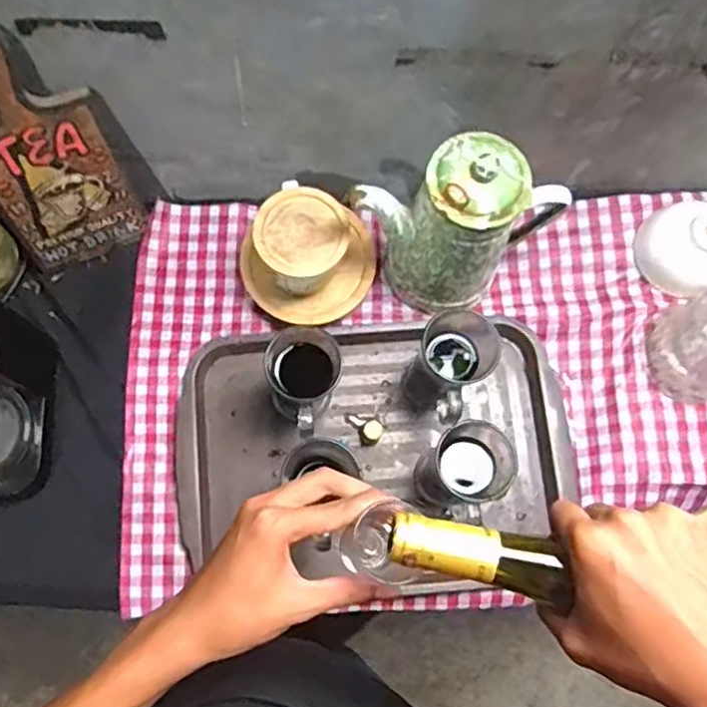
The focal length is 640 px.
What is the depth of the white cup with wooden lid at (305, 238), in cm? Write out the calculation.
Endpoints: (340, 204), (275, 283)
Physical size ≈ 11.5 cm
Size in the image = √((340 - 275)² + (283 - 204)²) = 102 px
Depth = focal length · physical size / size in the image = 640 · 11.5 / 102 = 72.2 cm
